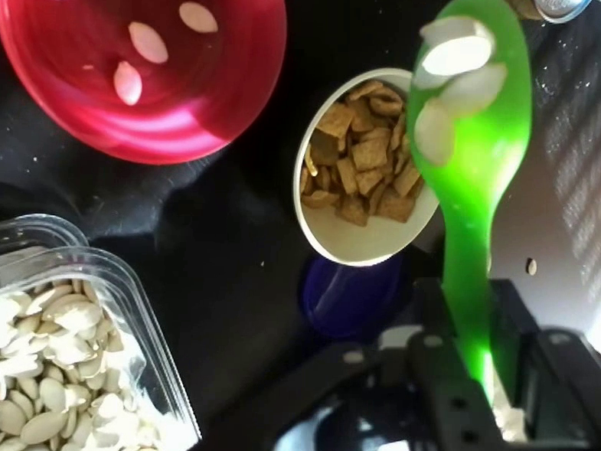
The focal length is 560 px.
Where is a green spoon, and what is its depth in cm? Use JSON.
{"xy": [469, 182], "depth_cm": 15.1}
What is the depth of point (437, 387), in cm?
10.2
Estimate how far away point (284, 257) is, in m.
0.383
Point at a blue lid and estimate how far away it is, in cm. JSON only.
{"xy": [347, 293], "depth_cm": 43.1}
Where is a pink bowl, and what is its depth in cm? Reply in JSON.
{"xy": [64, 34], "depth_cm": 24.9}
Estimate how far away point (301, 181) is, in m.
0.320
